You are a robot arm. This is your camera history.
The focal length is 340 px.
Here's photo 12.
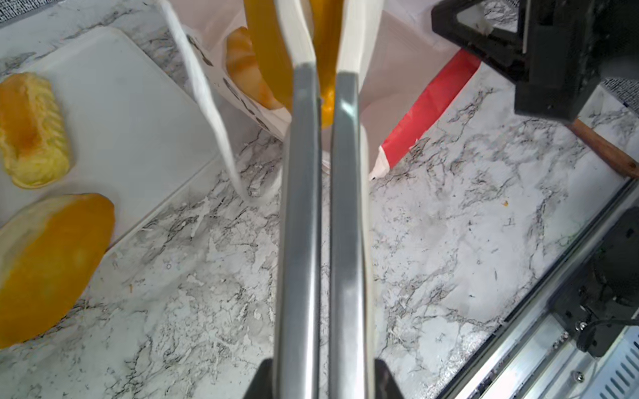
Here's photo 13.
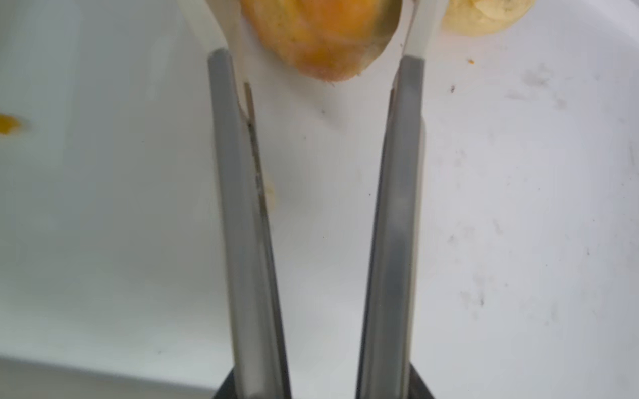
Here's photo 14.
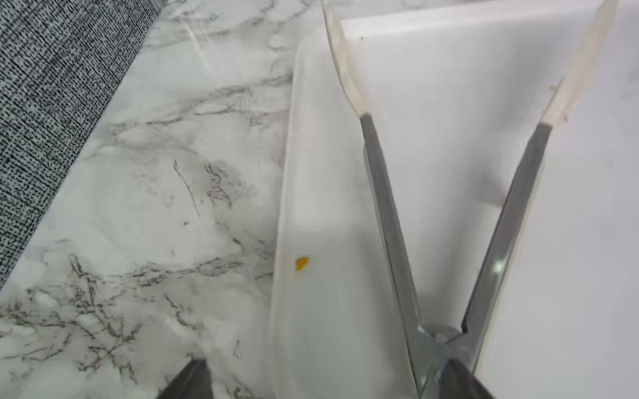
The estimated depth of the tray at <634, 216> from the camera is 179 millimetres.
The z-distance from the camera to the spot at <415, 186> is 205 millimetres.
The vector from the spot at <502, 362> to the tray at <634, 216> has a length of 104 millimetres.
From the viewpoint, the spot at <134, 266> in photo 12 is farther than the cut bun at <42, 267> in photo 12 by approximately 73 millimetres.
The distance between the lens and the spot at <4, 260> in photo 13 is 109 millimetres.
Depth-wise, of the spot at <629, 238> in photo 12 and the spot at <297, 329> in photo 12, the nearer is the spot at <297, 329> in photo 12.
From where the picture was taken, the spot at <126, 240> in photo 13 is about 121 millimetres away.
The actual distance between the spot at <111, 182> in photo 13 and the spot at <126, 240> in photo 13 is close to 20 millimetres.
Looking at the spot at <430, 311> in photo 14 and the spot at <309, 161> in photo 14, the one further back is the spot at <309, 161> in photo 14.
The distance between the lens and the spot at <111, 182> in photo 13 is 120 millimetres.
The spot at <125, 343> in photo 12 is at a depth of 351 millimetres.
